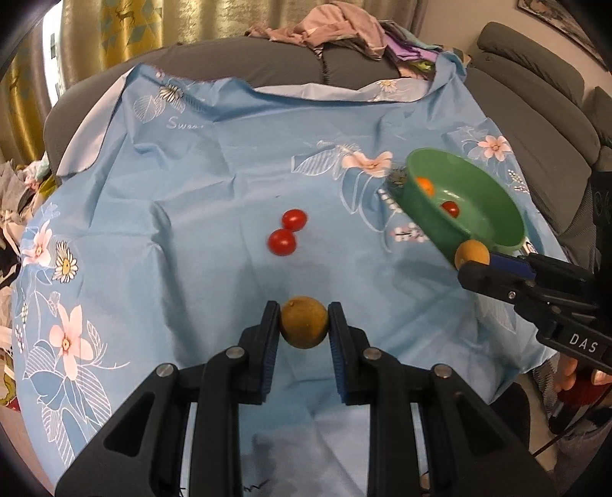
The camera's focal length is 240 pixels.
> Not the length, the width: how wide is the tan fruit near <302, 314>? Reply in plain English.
Something like 2.1 centimetres.
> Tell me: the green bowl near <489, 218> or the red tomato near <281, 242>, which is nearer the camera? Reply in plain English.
Should be the red tomato.
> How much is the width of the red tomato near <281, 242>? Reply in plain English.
3.0 centimetres, roughly.
